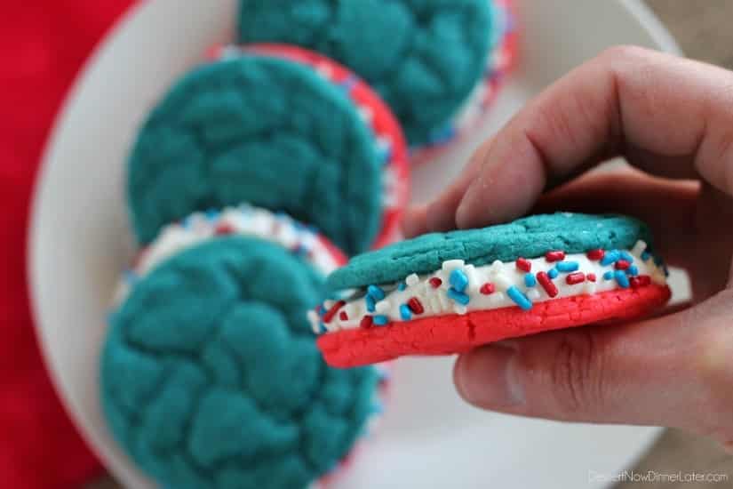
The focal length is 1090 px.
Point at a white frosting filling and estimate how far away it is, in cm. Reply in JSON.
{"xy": [492, 286], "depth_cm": 18.3}
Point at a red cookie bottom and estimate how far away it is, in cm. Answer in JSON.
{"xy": [482, 327], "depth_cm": 18.5}
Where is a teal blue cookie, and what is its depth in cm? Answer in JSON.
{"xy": [490, 247], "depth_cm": 18.7}
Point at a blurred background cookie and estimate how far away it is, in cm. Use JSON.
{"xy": [260, 151], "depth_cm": 30.0}
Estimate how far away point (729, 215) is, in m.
0.243
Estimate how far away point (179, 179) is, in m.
0.308
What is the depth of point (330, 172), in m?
0.297
